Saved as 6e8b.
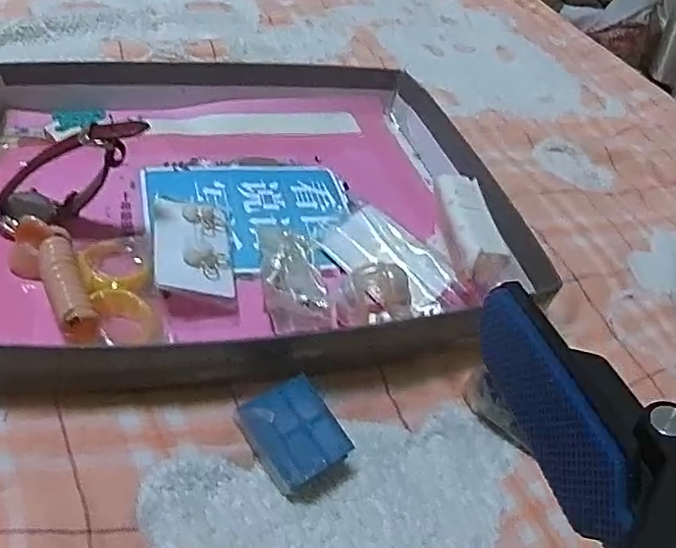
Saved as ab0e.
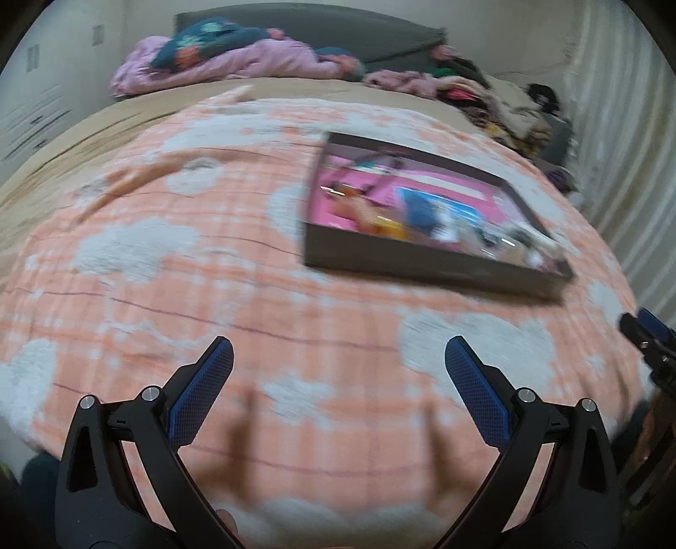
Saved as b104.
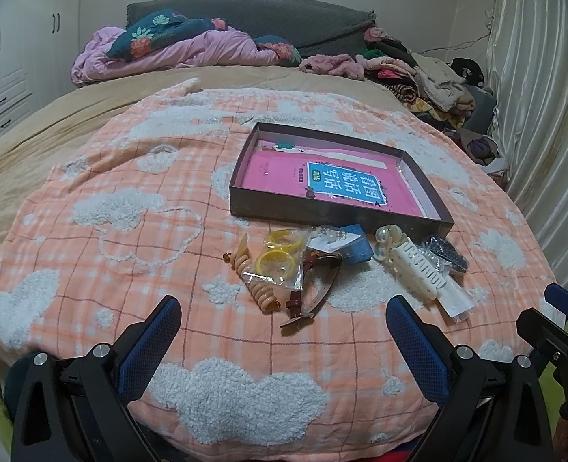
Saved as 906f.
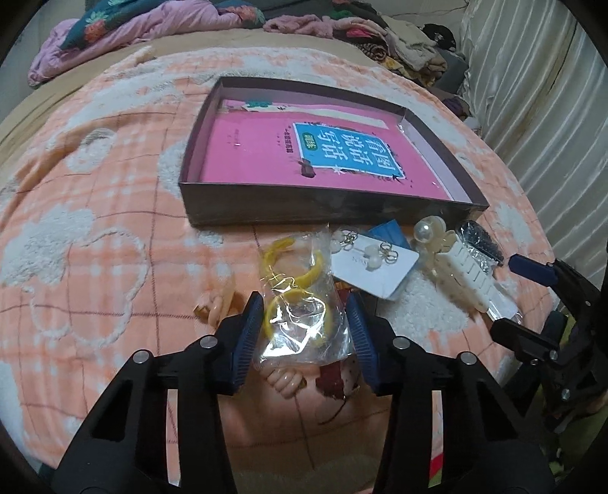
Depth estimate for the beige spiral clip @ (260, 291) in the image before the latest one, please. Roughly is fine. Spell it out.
twenty-two centimetres
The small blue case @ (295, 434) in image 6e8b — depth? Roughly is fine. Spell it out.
twenty-four centimetres
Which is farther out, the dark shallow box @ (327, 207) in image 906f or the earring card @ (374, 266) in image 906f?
the dark shallow box
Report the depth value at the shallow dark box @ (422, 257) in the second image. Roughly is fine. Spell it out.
nineteen centimetres
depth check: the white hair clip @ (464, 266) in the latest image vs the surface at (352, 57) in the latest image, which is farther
the surface at (352, 57) in the latest image
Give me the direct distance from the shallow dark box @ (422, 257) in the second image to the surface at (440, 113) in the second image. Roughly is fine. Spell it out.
one hundred four centimetres
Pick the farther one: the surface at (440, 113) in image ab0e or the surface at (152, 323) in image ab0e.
the surface at (440, 113) in image ab0e
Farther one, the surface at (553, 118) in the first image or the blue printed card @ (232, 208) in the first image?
the surface at (553, 118) in the first image
